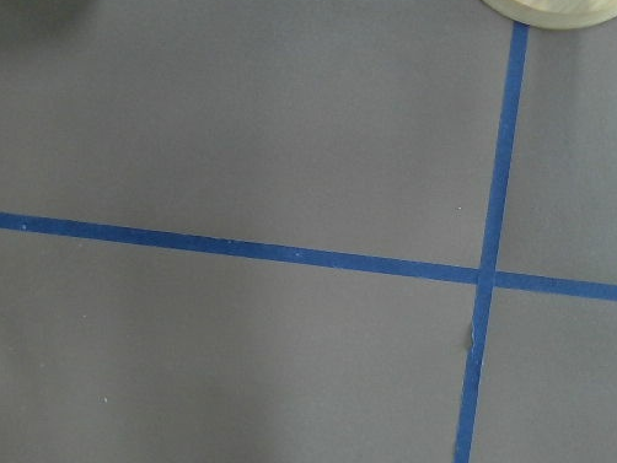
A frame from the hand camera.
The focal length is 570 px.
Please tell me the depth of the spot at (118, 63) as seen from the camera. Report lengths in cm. That's 35.4 cm.
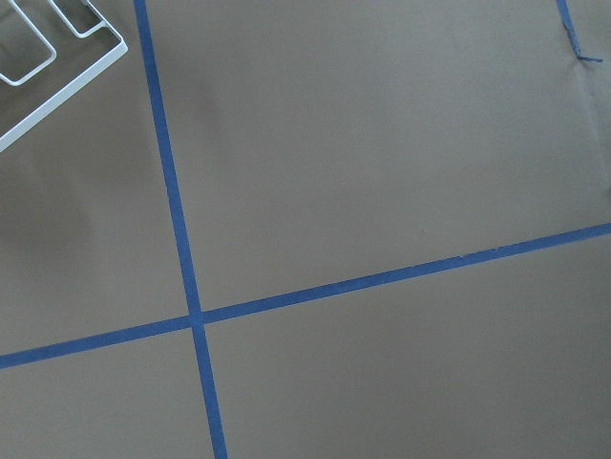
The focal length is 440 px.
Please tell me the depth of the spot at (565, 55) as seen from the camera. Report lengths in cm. That's 43.8 cm.
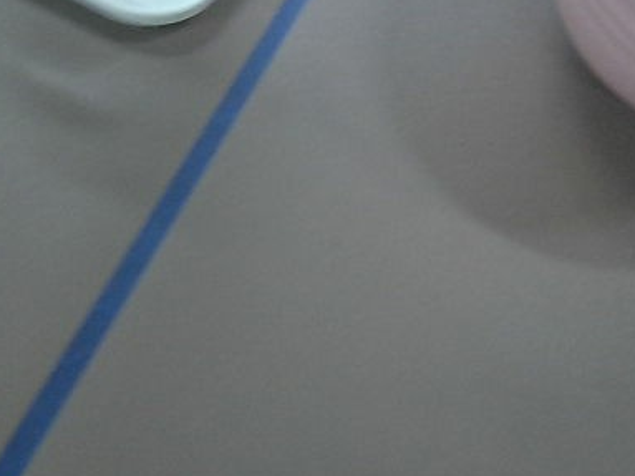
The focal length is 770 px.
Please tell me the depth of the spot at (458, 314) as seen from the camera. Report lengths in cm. That's 31.4 cm.
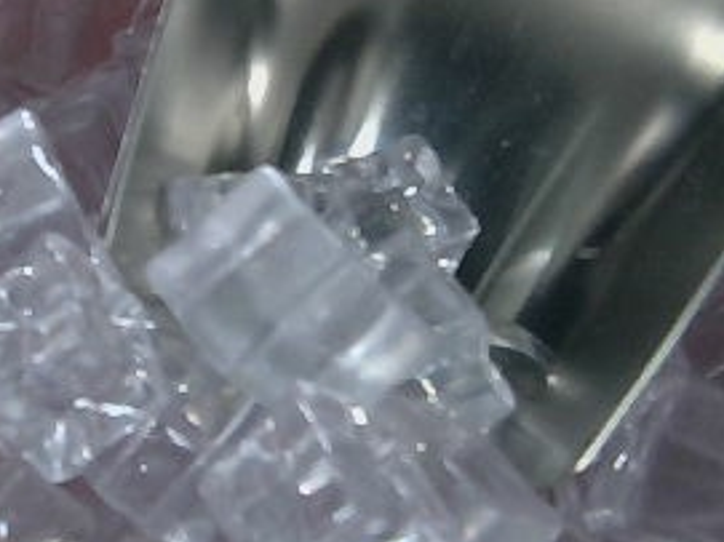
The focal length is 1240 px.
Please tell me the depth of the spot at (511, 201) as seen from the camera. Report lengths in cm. That's 20.5 cm.
